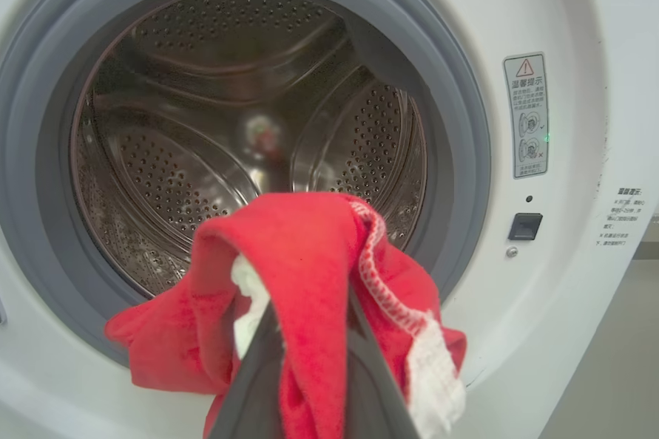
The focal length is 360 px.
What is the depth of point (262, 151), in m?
0.569
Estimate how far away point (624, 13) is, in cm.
19.1
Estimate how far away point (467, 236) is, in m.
0.267
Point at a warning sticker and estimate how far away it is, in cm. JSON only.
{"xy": [524, 67], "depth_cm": 21.6}
